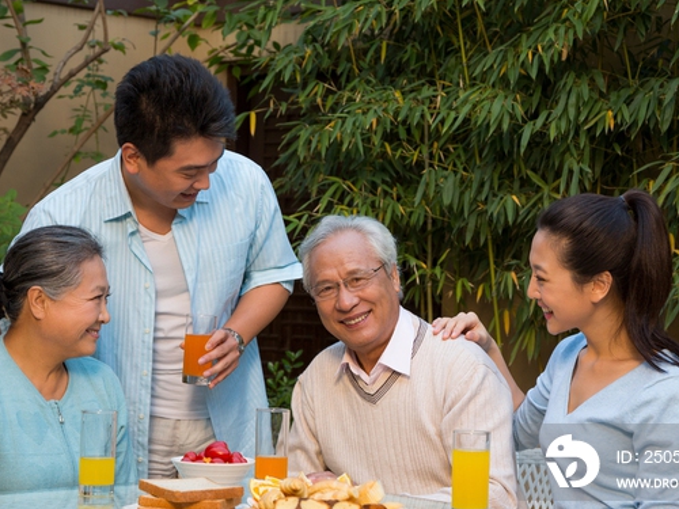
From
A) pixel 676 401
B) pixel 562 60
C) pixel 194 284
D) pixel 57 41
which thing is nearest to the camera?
pixel 676 401

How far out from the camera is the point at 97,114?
554 centimetres

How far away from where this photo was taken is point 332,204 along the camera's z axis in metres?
5.03

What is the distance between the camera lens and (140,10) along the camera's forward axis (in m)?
5.60

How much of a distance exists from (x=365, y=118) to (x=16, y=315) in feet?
7.82

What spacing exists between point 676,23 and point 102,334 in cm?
276

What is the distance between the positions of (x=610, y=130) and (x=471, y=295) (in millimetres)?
986

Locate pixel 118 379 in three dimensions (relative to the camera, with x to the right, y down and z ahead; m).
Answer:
(-0.53, 0.30, 2.72)

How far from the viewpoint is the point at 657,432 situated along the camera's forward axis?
215cm

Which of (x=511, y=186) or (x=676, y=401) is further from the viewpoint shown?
(x=511, y=186)

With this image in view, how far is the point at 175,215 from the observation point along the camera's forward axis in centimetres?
282

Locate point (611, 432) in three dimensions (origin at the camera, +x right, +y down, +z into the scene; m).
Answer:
(0.54, 0.35, 2.26)

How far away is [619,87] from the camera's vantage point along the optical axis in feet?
14.7

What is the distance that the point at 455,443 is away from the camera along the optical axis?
1894 mm

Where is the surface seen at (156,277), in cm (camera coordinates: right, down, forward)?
(-45, 6, 277)

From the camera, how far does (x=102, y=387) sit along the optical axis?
2.58 metres

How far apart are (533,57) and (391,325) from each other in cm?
212

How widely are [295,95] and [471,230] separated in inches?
46.6

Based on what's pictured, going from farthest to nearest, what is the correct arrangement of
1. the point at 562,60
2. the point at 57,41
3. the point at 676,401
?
the point at 57,41 > the point at 562,60 > the point at 676,401

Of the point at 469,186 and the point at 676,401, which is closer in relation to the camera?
the point at 676,401

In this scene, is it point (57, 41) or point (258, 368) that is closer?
point (258, 368)

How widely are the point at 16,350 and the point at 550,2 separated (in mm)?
2772

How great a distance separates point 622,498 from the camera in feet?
7.26
